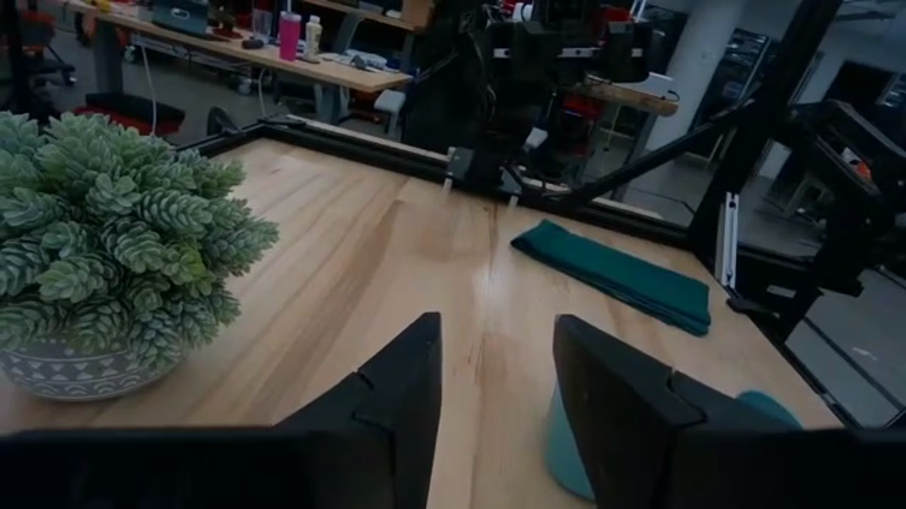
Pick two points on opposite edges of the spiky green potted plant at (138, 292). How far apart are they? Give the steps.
Physical size: about 13.1 cm
Edges: (138, 135), (138, 386)
Size in the image = 386 - 135 = 251 px
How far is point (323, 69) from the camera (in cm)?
204.3
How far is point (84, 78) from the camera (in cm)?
335.8
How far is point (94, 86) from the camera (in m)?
3.10
